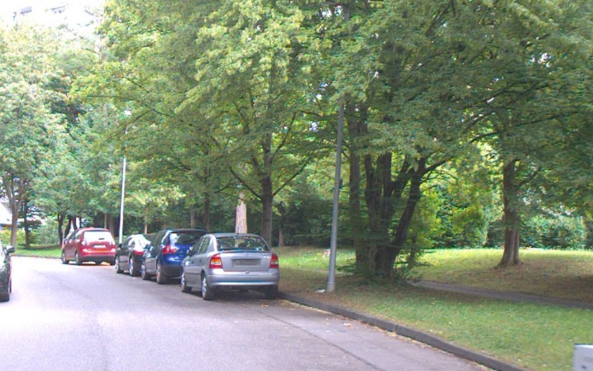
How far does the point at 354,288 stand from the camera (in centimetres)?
2291

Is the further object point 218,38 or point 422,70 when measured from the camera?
point 422,70

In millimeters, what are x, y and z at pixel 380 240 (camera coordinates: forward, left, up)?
(24007, -1947, -1222)

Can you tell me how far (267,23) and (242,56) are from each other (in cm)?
186

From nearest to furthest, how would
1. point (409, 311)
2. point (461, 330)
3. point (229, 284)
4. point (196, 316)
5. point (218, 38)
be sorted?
point (461, 330) < point (409, 311) < point (196, 316) < point (218, 38) < point (229, 284)

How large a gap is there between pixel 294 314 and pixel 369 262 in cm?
900

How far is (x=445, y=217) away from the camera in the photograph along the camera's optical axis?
45085 mm

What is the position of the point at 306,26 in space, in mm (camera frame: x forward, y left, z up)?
(20144, -188, 2953)

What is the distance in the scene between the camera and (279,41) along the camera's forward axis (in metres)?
18.3

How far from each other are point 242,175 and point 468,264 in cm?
877

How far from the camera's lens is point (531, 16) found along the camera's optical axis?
56.7 ft

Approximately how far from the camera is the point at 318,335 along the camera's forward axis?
14.8m

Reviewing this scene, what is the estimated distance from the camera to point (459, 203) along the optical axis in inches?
1558

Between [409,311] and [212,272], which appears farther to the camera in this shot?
[212,272]

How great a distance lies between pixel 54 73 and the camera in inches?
2847

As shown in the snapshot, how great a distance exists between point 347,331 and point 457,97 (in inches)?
243

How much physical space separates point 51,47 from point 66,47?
22.6ft

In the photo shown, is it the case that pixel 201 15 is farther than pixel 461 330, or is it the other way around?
pixel 201 15

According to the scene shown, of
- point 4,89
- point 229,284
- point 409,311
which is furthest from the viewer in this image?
point 4,89

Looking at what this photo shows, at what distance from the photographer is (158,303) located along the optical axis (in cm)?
2124

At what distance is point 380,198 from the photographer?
24054mm

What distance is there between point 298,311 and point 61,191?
46.0 meters

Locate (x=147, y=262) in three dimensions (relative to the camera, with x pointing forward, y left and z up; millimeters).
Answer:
(30721, 4506, -2228)
